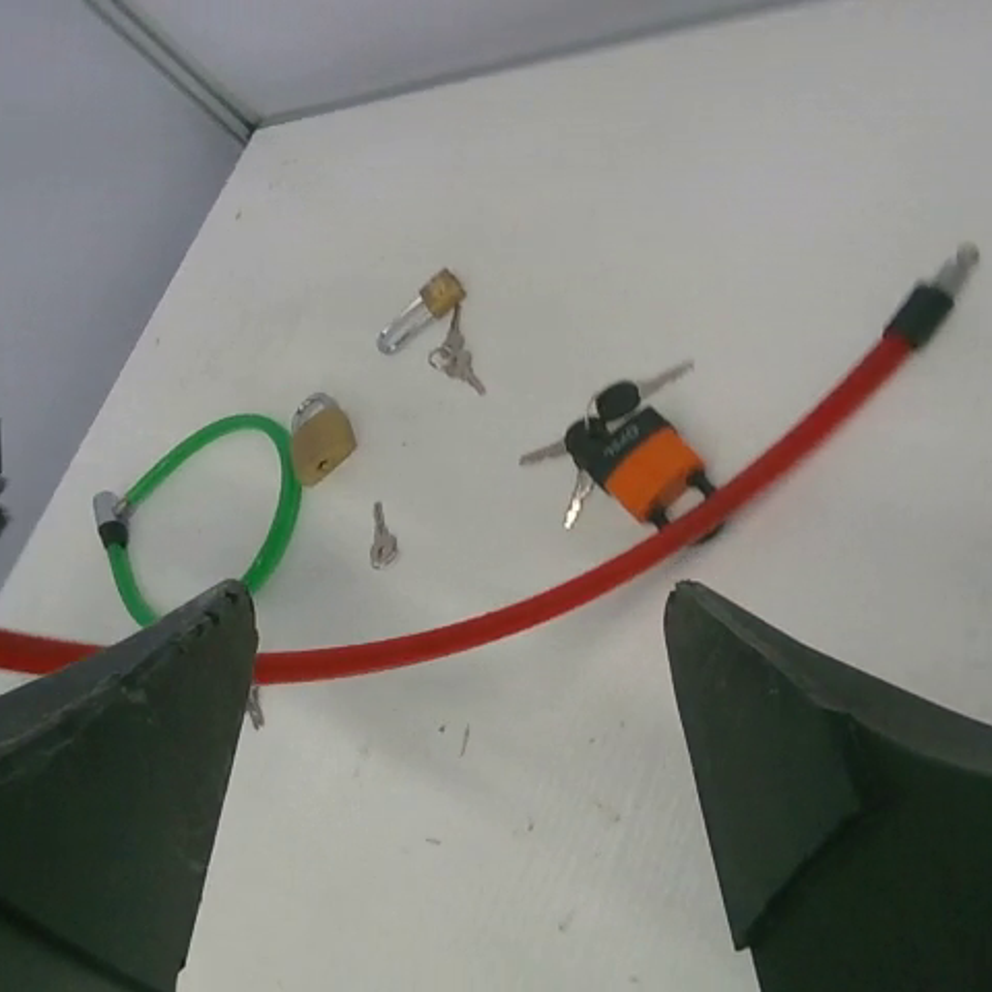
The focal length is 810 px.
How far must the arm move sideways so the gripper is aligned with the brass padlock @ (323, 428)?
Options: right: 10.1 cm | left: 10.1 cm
left: 10.1 cm
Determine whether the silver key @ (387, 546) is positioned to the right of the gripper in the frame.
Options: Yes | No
No
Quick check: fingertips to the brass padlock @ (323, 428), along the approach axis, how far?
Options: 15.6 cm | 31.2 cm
31.2 cm
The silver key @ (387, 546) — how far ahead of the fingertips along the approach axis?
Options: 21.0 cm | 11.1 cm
21.0 cm
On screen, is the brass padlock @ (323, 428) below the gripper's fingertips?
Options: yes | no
no
